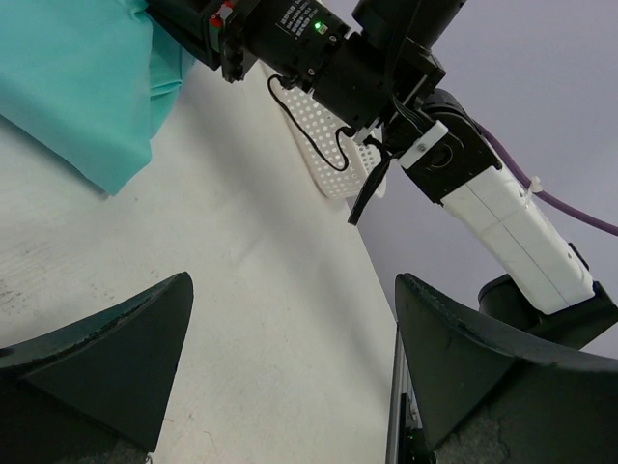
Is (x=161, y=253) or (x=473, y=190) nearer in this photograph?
(x=161, y=253)

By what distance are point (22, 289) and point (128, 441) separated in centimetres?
11.9

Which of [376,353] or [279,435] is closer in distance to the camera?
[279,435]

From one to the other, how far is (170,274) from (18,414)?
208 millimetres

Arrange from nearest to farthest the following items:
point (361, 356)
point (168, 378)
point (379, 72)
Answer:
1. point (168, 378)
2. point (379, 72)
3. point (361, 356)

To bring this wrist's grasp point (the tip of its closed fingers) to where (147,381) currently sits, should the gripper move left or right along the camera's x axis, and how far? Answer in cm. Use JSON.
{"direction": "left", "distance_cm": 4.0}

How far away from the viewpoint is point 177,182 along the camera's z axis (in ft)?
0.982

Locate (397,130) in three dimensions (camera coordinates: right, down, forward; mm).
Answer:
(64, -75, 268)

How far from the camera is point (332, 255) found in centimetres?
58.0

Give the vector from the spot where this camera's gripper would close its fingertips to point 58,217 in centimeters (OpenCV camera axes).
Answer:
(-12.8, -2.7, 5.1)

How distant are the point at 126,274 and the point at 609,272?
2.819 feet

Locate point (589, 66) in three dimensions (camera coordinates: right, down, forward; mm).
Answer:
(470, -283, 624)

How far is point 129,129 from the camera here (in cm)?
21.3

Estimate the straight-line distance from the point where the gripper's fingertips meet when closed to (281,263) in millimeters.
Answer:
273

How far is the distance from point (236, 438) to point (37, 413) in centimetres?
23.8

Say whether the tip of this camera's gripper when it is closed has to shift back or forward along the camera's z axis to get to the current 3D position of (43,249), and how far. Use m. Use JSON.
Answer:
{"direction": "forward", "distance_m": 0.039}

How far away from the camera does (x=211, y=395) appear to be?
0.263 meters

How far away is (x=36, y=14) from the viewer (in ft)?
0.596

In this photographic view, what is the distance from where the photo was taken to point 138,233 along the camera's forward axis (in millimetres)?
248

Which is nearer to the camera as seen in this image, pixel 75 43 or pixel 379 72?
pixel 75 43

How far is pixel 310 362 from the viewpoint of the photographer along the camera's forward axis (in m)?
0.414

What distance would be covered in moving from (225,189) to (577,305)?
0.345m

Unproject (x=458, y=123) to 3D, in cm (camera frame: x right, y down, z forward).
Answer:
(10.7, -8.0, 26.6)

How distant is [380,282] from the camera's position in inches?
34.57

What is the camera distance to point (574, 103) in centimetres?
65.0

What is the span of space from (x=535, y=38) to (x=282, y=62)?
0.580m

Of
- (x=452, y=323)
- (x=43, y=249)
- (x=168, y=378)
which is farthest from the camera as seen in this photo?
(x=43, y=249)
